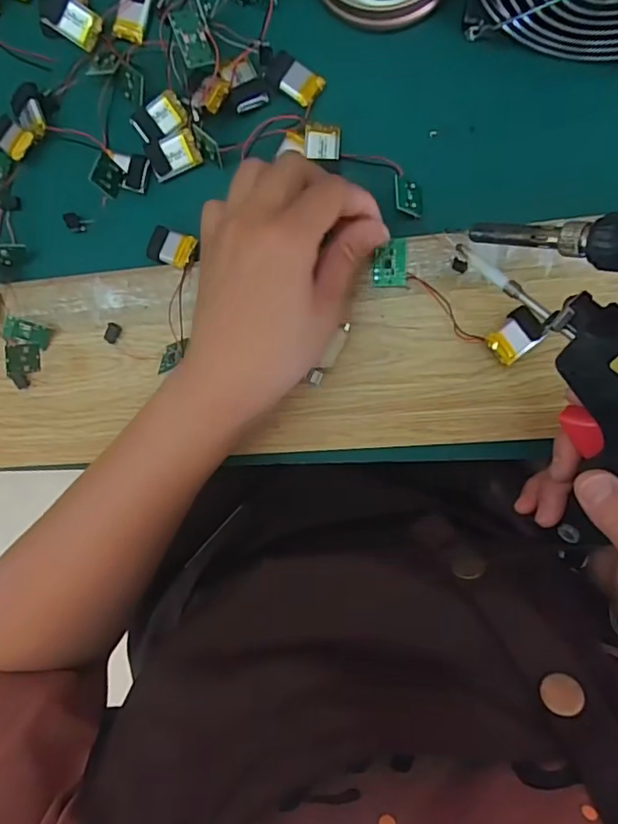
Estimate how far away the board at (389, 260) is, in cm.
30.7
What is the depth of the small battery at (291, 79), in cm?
31.3
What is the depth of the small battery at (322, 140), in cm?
31.3
